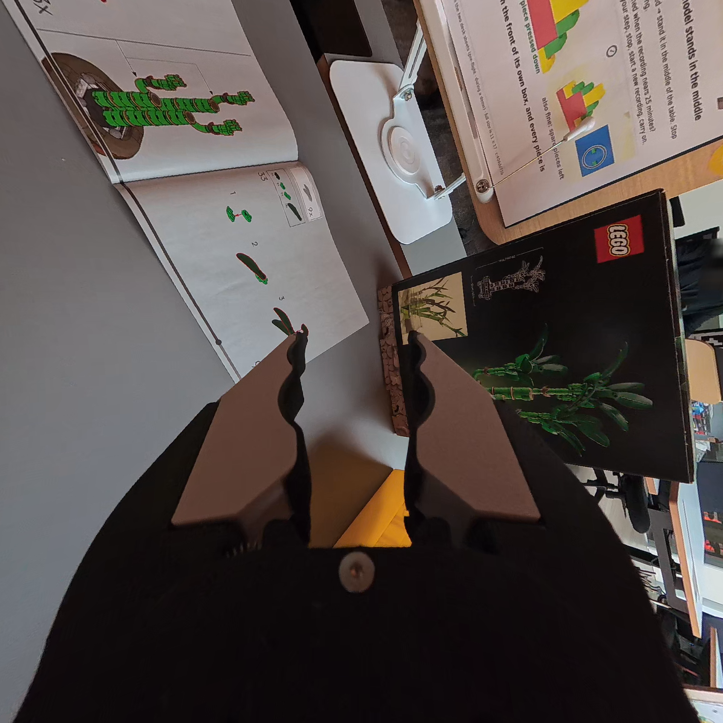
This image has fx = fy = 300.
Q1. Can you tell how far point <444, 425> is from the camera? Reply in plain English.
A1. Its depth is about 8.4 cm.

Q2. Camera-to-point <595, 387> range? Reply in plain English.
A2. 22.8 cm.

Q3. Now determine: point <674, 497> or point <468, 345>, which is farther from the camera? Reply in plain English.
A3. Point <674, 497> sits farther back.

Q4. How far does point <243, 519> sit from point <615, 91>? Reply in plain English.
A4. I'd say 38.6 cm.

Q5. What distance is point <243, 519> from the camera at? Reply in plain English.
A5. Roughly 6.2 cm.

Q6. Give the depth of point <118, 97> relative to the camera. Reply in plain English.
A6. Looks like 22.7 cm.

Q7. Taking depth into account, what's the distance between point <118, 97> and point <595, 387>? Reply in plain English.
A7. Around 41.9 cm.

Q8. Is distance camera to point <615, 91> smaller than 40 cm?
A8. yes

